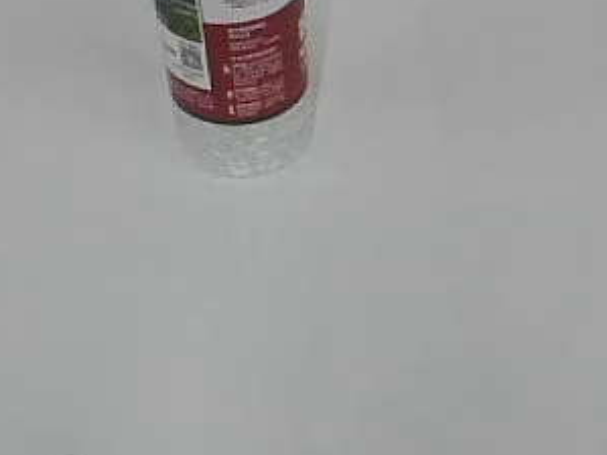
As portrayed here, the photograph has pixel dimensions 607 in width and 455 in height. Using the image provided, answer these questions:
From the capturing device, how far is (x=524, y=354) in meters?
0.391

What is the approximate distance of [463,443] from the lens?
36.5 centimetres

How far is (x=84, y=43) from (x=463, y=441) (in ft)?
0.970

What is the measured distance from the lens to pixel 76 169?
1.541 feet

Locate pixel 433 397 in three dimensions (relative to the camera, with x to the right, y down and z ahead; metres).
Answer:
(0.050, 0.065, 0.380)

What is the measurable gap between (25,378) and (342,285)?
0.133 meters

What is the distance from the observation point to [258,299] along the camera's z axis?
0.415m

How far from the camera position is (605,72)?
19.81 inches

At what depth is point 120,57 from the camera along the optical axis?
20.54 inches

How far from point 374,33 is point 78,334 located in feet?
0.758

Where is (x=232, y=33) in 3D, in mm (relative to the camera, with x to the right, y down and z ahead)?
(-28, -76, 400)

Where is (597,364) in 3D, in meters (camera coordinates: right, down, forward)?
(0.116, 0.054, 0.387)

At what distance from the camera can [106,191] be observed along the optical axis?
1.508 ft

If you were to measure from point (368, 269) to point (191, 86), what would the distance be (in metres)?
0.107

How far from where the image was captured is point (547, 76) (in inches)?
19.78

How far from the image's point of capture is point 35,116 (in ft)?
1.621

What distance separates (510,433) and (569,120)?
17.9 centimetres

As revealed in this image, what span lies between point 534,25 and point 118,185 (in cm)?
23.4
